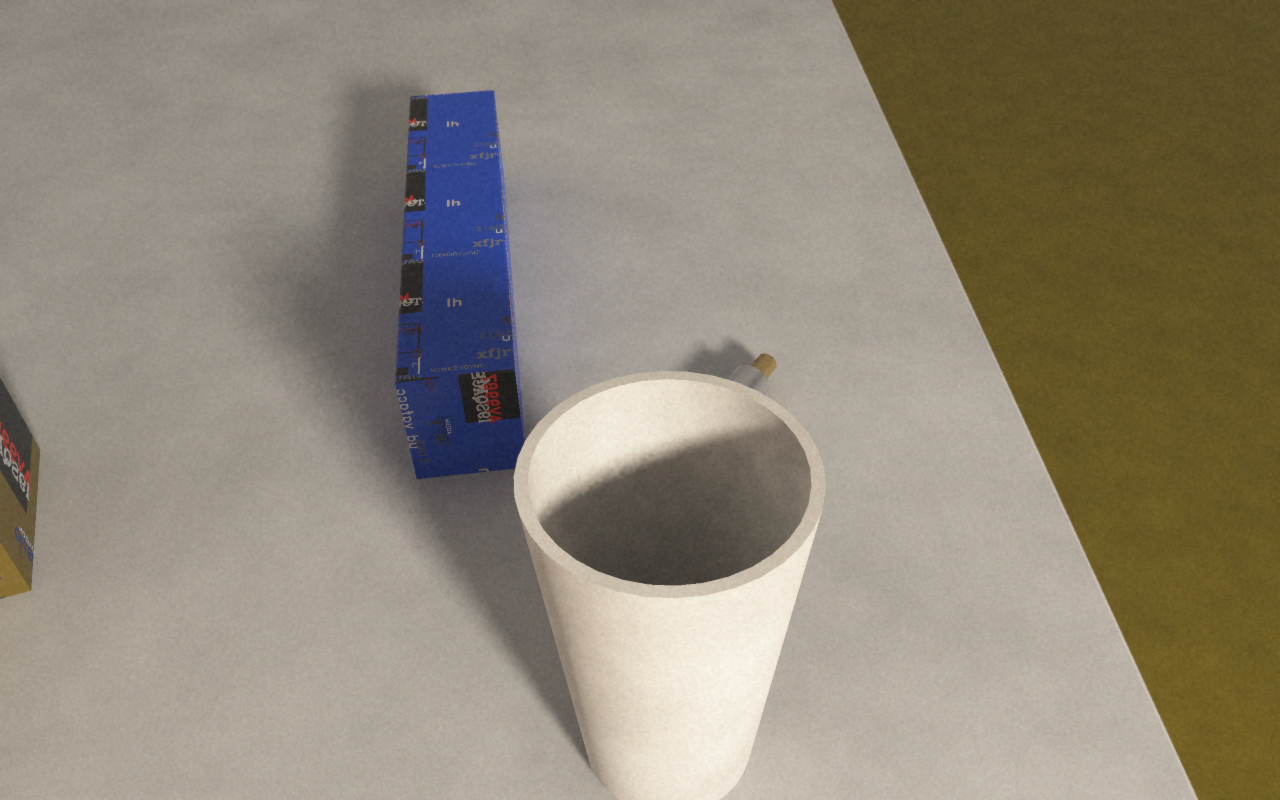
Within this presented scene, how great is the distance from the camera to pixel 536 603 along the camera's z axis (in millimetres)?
334

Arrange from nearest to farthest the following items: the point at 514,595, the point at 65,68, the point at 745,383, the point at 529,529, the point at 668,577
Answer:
1. the point at 529,529
2. the point at 668,577
3. the point at 514,595
4. the point at 745,383
5. the point at 65,68

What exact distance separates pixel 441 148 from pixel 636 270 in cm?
9.8

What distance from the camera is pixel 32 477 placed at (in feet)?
1.216

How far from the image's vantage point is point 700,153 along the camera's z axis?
0.539m

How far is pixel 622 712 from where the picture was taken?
244 mm

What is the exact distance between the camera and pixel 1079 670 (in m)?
0.313

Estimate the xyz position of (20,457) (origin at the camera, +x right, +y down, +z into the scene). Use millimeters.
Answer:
(-210, 20, 364)

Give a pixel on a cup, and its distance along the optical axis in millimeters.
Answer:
(671, 520), 277 millimeters

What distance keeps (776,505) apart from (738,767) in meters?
0.077

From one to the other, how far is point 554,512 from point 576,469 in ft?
0.038

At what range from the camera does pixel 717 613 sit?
0.690 feet

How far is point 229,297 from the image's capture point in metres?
0.455

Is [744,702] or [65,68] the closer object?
[744,702]

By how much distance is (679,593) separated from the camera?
0.204 m

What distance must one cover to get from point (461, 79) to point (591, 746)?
435 millimetres

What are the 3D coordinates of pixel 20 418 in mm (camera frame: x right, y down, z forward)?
(-217, 6, 374)

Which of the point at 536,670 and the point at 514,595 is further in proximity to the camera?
the point at 514,595
